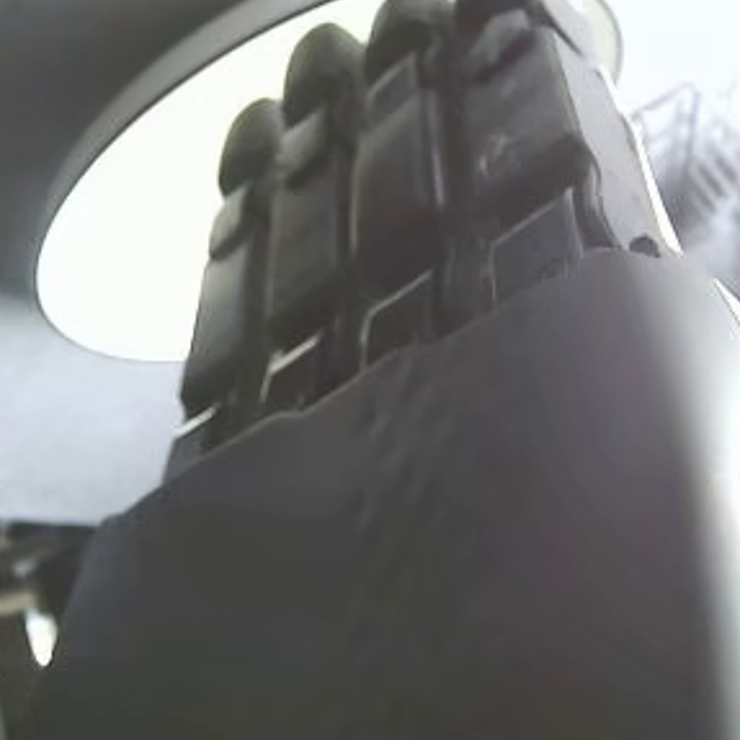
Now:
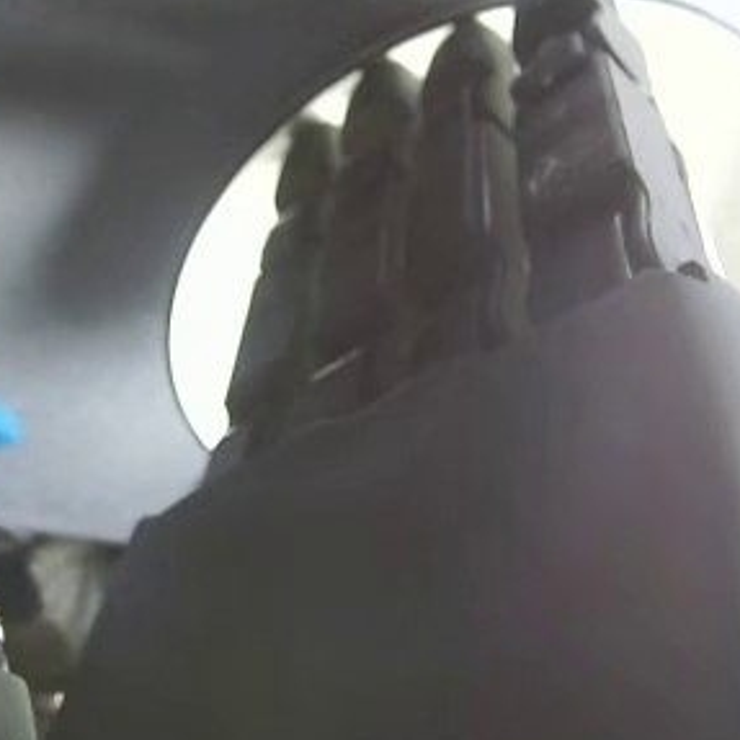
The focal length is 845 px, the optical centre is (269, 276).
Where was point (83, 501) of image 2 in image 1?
[76, 482]
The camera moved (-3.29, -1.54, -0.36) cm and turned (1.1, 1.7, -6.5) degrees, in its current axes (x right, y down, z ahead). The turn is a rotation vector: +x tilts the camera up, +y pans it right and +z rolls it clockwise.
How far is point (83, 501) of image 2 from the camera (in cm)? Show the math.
Match in image 1: (76, 482)
Lens distortion: small
Without the rotation = (76, 482) rotated by (-1.1, -1.7, 6.5) degrees = (25, 476)
Disparity in x = 25 - 83 = -58 px
Pixels from centre = 25 - 269 = -244 px
Depth = (focal length · move right - pixels from centre · move ahead) / disparity = (845 · (-3.29) - (-244) · (-0.36)) / (-58) = (-2780.05 - 87.84) / (-58) = -2867.89 / (-58) = 49.4 cm
